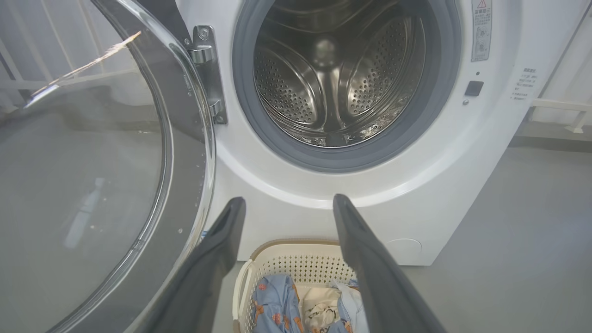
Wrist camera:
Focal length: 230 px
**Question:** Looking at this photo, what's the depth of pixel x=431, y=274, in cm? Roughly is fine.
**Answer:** 56 cm

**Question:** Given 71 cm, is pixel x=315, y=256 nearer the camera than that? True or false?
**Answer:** True

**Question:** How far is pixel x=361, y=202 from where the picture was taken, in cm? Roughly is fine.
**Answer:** 45 cm

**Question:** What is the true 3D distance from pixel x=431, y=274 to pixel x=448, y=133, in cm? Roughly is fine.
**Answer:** 38 cm

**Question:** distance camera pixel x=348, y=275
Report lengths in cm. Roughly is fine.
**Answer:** 51 cm

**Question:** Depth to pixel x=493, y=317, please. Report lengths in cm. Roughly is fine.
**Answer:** 47 cm

